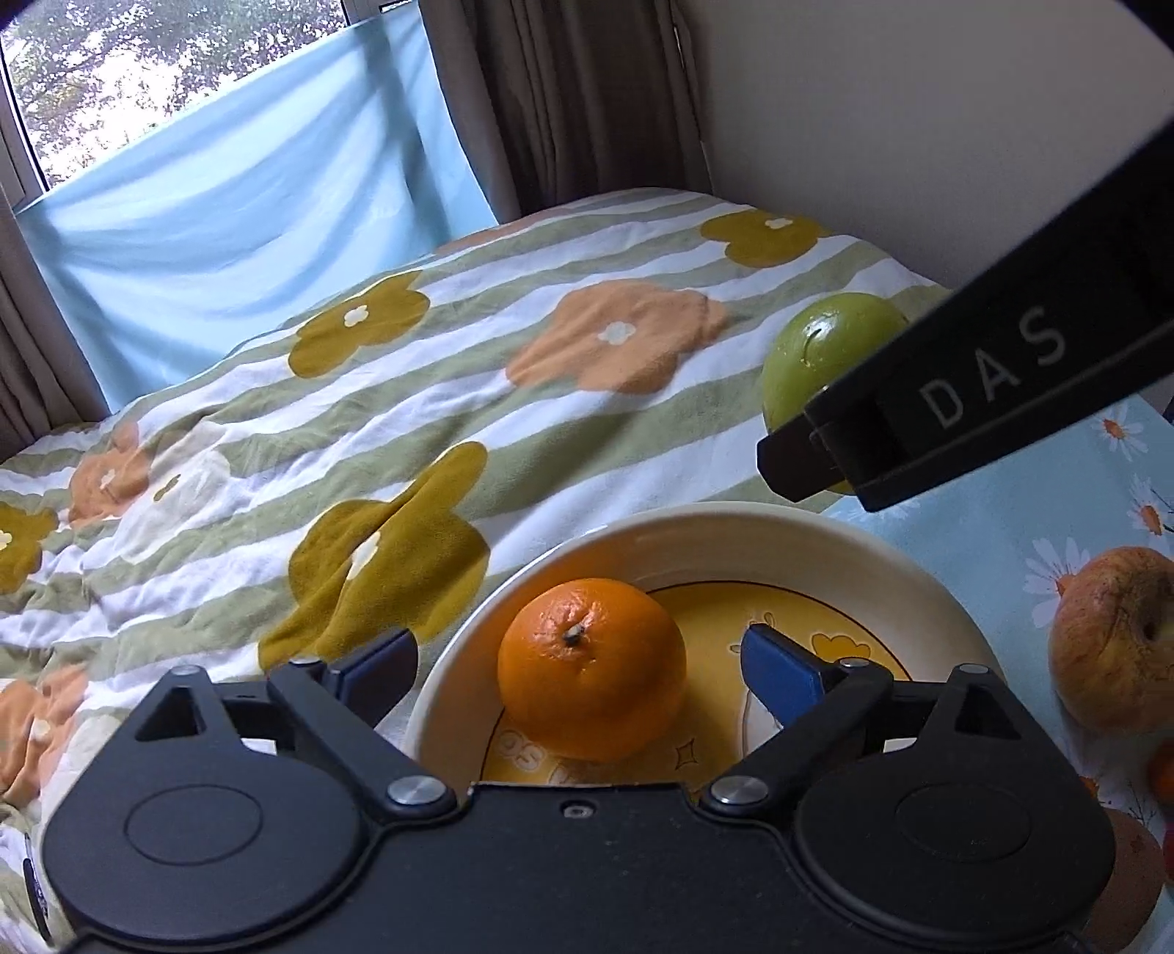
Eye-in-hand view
Direction in the image for moving the green fruit at <825, 357> to the cream bowl at <734, 523>? Choose up or down.
A: down
B: up
A
Please state whether the orange at <591, 666> is down or up from the green fruit at <825, 357> in the image frame.
A: up
B: down
B
To reach the green fruit at <825, 357>, which way would the orange at <591, 666> need to slide across the image, right or left?
A: right
B: left
A
